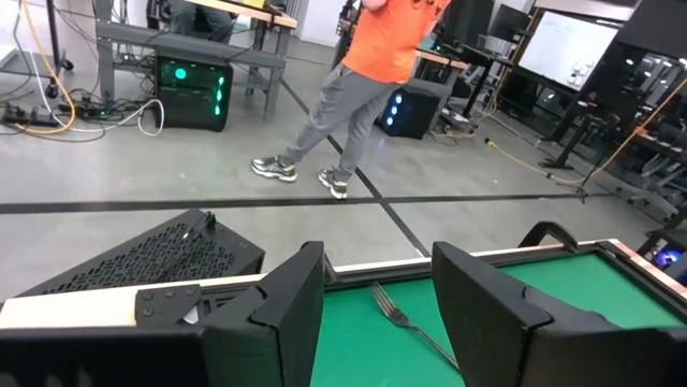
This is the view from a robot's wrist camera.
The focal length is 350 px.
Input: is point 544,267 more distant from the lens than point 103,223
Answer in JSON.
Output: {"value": false}
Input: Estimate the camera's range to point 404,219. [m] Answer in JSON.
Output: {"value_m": 2.27}
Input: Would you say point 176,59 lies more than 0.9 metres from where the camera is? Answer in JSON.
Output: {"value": true}
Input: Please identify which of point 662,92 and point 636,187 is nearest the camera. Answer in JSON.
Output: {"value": "point 662,92"}
